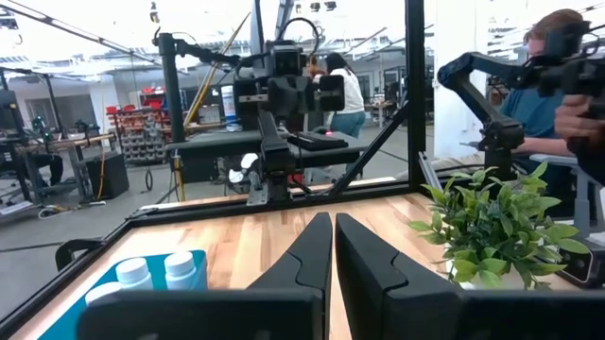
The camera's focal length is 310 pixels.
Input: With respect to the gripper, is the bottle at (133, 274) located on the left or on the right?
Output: left
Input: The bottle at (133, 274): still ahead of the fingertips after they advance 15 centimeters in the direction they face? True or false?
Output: true
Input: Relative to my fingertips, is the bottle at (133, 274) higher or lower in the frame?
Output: lower
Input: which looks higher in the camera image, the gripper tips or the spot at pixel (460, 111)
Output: the spot at pixel (460, 111)
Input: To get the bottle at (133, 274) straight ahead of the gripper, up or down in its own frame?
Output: down
